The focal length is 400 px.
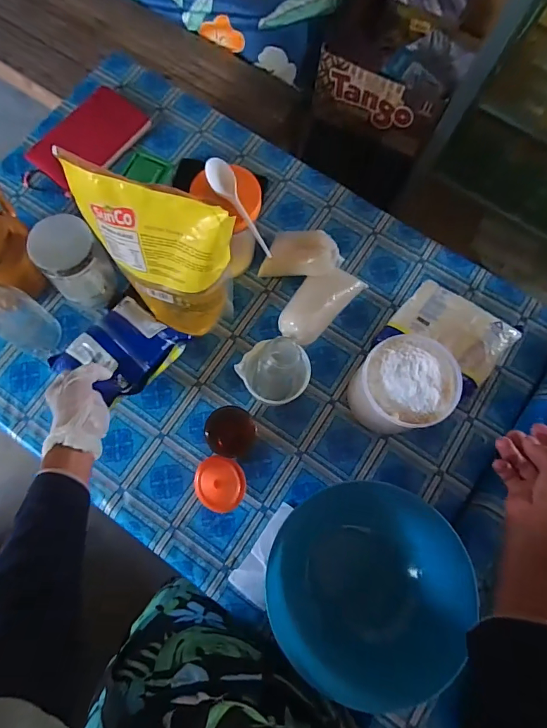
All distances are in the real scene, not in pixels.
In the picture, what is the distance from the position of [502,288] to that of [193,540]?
634mm

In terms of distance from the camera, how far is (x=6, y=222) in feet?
1.836

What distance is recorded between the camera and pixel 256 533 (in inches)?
22.40

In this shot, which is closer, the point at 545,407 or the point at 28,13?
the point at 545,407

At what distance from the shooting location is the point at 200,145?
74.6 centimetres

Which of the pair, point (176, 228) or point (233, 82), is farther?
point (233, 82)

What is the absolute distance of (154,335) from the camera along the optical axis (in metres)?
0.562

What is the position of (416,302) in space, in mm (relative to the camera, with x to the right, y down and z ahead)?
(219, -93, 655)

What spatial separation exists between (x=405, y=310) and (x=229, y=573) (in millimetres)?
476

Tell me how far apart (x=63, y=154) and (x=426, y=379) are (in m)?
0.495

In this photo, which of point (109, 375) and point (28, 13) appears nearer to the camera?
point (109, 375)

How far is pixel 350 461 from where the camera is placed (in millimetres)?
611

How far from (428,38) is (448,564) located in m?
1.198

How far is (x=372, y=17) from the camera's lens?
1.077 meters

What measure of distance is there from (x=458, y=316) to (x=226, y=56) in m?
1.097

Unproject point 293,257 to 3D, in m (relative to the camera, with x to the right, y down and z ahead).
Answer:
(0.028, -0.164, 0.641)

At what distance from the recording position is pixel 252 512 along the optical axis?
0.578 m

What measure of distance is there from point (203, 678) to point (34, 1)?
1631mm

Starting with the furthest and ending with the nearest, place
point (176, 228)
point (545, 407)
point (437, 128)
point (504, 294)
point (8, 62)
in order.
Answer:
point (8, 62)
point (437, 128)
point (504, 294)
point (545, 407)
point (176, 228)

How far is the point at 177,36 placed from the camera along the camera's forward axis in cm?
117.9

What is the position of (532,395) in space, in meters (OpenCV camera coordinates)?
(0.394, 0.052, 0.651)

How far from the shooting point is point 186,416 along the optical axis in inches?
24.25

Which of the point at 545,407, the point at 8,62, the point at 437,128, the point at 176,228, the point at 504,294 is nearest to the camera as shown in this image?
the point at 176,228
